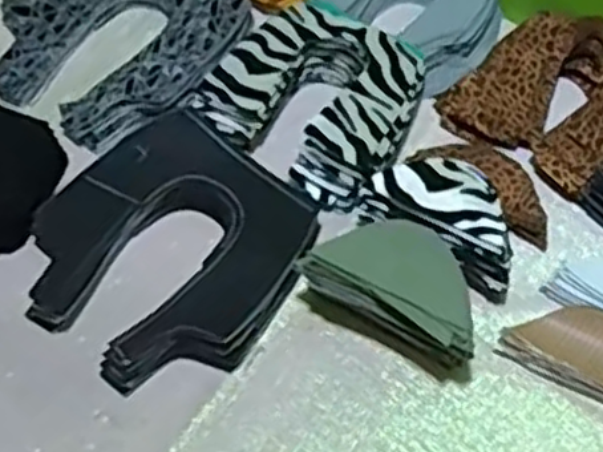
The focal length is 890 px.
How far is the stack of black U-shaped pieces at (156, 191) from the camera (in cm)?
65.4
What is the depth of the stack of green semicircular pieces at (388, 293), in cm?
60.9
